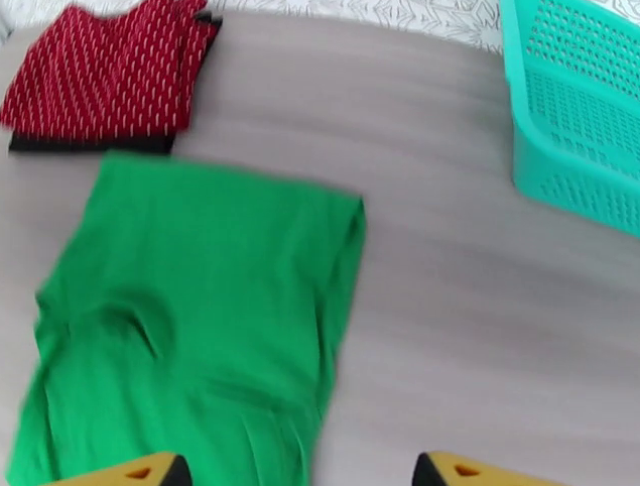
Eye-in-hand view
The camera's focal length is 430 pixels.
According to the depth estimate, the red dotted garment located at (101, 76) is thirty-eight centimetres from the camera.
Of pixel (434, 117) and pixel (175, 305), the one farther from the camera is pixel (434, 117).
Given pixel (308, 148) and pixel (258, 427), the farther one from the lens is pixel (308, 148).
